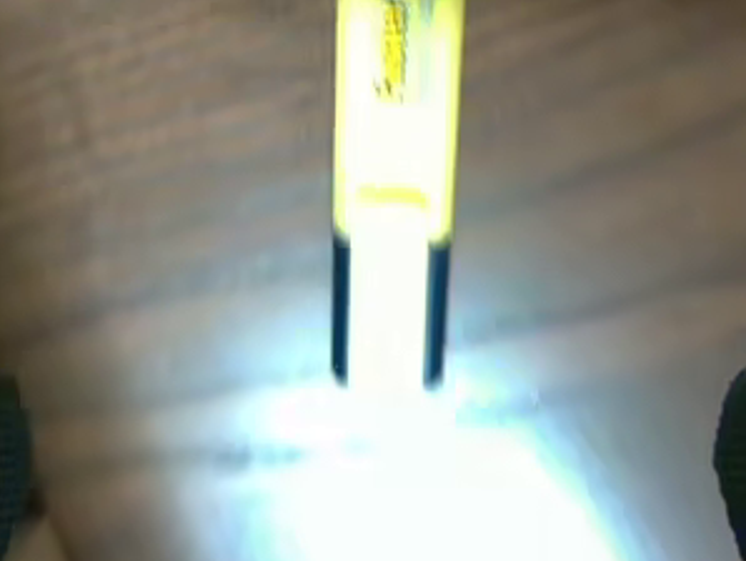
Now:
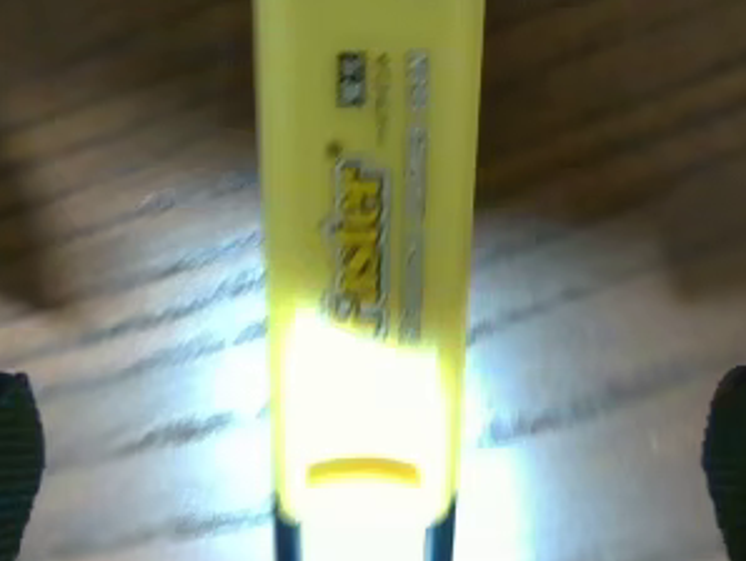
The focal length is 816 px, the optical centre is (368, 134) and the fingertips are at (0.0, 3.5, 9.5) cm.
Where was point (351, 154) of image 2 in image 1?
out of view
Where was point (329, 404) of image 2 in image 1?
[372, 151]
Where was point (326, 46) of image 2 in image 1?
out of view
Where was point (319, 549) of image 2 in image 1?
[362, 262]
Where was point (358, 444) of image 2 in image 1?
[390, 176]
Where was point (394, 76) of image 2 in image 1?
out of view
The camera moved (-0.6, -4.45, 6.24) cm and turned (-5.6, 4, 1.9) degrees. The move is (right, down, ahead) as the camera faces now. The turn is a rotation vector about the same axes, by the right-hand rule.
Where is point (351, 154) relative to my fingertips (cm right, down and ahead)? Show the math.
Match in image 1: out of view, so can't triangulate
Depth by eye ≈ 9.1 cm
Right of the camera = (x - centre x) · depth / focal length = (351 - 368) · 9.1 / 816 = -0.2 cm
Down from the camera = (y - centre y) · depth / focal length = (154 - 134) · 9.1 / 816 = 0.2 cm
Offset = (right, down, depth) - fingertips = (-0.2, 0.2, 9.1) - (0.0, 3.5, 9.5) = (-0.2, -3.3, -0.4) cm
Between the fingers? no
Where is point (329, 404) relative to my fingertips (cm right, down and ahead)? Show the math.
Match in image 1: (372, 151)
Lens distortion: small
Without the rotation = (372, 151) rotated by (5.6, -4, -1.9) degrees = (314, 72)
Shift in y = 72 - 404 = -332 px
Pixels from centre = 72 - 134 = -62 px
Depth = (focal length · move down - pixels from centre · move ahead) / shift = (816 · (-4.45) - (-62) · 6.24) / (-332) = (-3631.2 - (-386.88)) / (-332) = -3244.32 / (-332) = 9.8 cm
Right of the camera = (x - centre x) · depth / focal length = (329 - 368) · 9.8 / 816 = -0.5 cm
Down from the camera = (y - centre y) · depth / focal length = (404 - 134) · 9.8 / 816 = 3.2 cm
Offset = (right, down, depth) - fingertips = (-0.5, 3.2, 9.8) - (0.0, 3.5, 9.5) = (-0.5, -0.3, 0.3) cm
Between the fingers? yes
